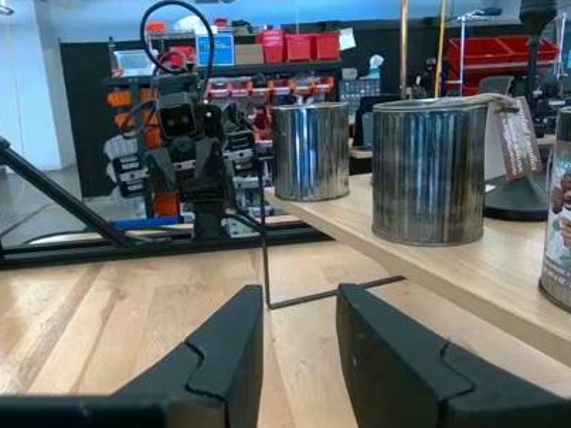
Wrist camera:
Prompt: Taking 300 cm as the threshold, is the point at 305,20 beyond it from the camera? Return a boolean.
Response: True

Prompt: Compute the depth difference, the point at 146,364 minus the point at 329,407. No need to be exact. Tell me briefly.
Response: 6 cm behind.

Prompt: Estimate how far the point at 305,20 lies from the point at 146,364 in the physical scene. No need to be exact. Tell me briefly.
Response: approx 484 cm

Prompt: From this vantage point, how far off is the point at 131,313? No need to be exact. Tell me briefly.
Response: Its depth is about 55 cm.

Prompt: Given the point at 157,367 and the point at 332,210, return the one farther from the camera. Tell me briefly.
Response: The point at 332,210 is the farther one.

Prompt: Give the 3D distance separating the point at 332,210 and the point at 157,367. No need to be exact. Tell me briefly.
Response: The distance is about 35 cm.

Prompt: Distance, the point at 131,313 to the point at 286,237? No need to be exact. Tell me briefly.
Response: I'd say 31 cm.

Prompt: Camera distance of the point at 286,237? No need to be exact. Tell me briefly.
Response: The point at 286,237 sits about 78 cm away.

